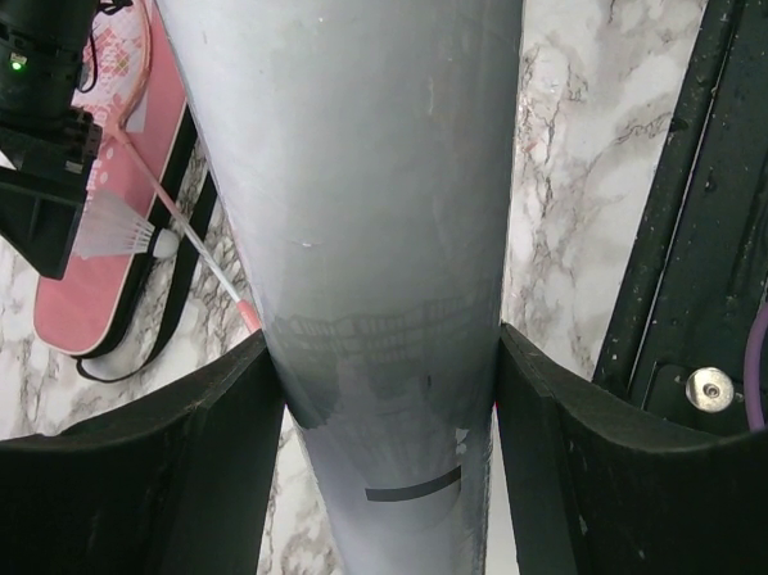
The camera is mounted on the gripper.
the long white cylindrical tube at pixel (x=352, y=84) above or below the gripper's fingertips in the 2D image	Above
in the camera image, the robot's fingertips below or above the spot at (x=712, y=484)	Above
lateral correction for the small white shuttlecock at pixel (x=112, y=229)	Left 26 centimetres
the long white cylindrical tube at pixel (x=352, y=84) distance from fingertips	9 centimetres
